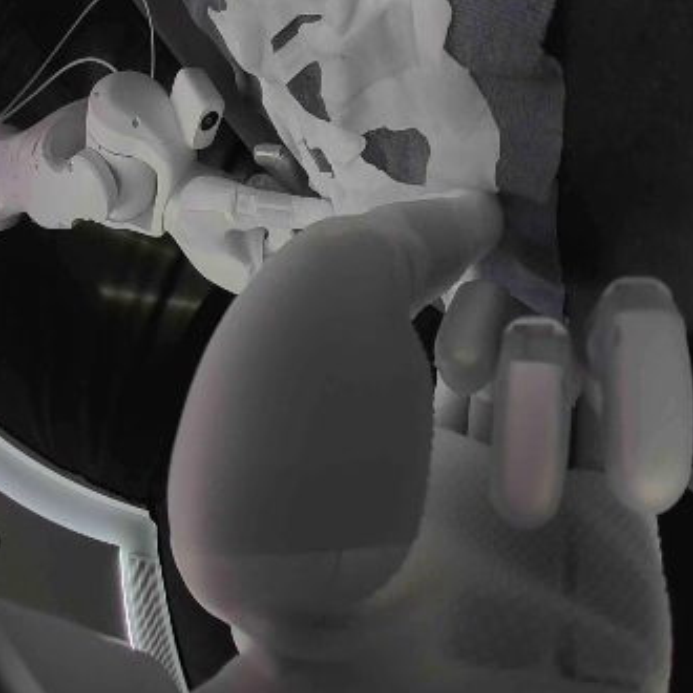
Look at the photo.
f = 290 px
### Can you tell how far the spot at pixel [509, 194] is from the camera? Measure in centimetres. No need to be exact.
Looks like 9 cm.

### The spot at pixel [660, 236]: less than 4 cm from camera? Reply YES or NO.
NO.

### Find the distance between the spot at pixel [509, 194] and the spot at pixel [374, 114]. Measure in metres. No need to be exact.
Around 0.07 m.

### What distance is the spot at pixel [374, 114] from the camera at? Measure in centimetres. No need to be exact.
Maybe 11 cm.

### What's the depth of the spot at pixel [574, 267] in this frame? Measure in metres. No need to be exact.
0.10 m.

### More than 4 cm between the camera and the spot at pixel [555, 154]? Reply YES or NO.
YES.

